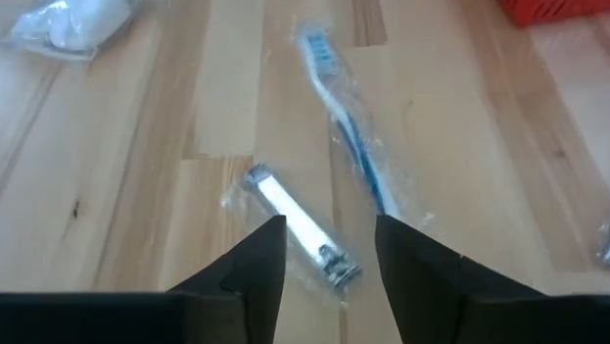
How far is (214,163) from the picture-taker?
185 millimetres

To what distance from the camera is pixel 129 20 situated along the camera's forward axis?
262 millimetres

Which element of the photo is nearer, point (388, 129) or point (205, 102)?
point (388, 129)

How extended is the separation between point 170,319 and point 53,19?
0.991 ft

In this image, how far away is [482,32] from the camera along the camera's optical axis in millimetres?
210

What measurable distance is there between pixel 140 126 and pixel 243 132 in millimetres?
70

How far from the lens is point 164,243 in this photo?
165 mm

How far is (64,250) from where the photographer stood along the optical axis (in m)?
0.171

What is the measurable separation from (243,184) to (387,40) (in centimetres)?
13.8

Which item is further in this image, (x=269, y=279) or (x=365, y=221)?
(x=365, y=221)

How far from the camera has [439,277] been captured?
65 mm

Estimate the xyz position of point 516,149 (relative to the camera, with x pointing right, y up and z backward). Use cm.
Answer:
(11.3, 1.2, -16.7)

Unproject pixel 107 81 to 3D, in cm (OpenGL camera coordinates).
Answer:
(-14.4, 6.6, -23.0)

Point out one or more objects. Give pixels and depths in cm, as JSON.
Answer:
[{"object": "small wrapped tube", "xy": [297, 229], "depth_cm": 15.7}, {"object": "wrapped blue toothbrush", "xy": [346, 133], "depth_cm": 18.2}]

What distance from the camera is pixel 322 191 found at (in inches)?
6.63

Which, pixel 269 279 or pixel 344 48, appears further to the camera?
pixel 344 48

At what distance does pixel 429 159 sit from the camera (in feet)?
0.558

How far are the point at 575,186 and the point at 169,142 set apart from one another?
8.77 inches
